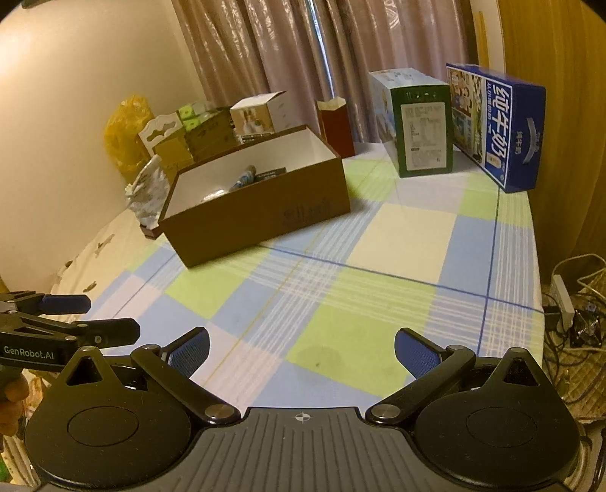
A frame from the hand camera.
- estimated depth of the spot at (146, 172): 119.7 cm.
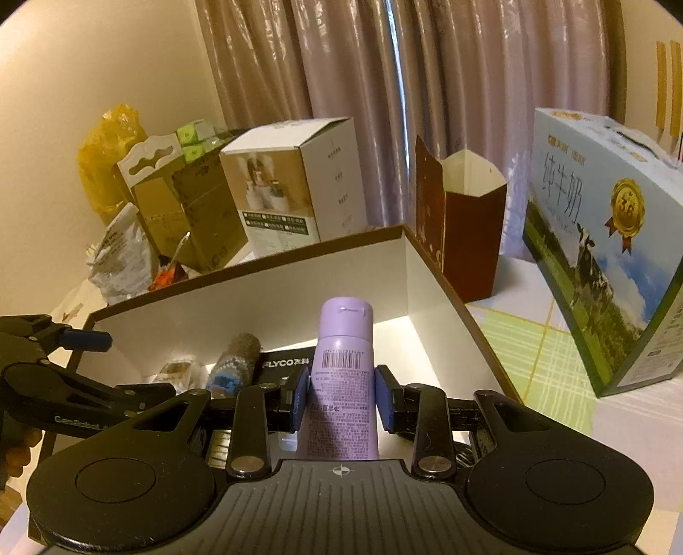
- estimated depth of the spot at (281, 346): 34.5 cm.
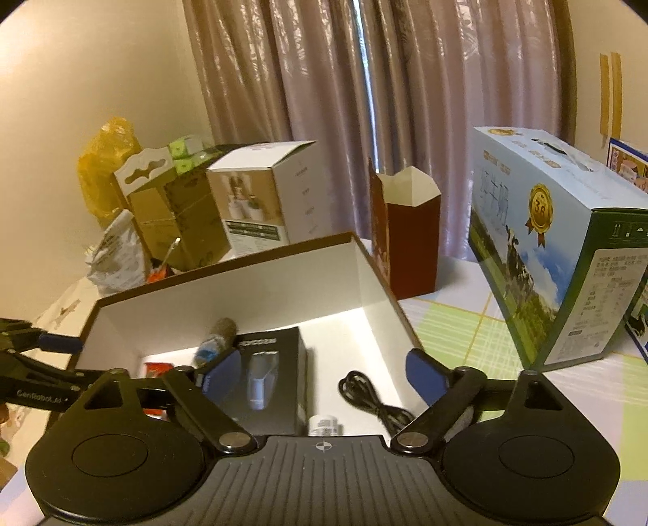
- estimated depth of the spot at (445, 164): 111.8 cm.
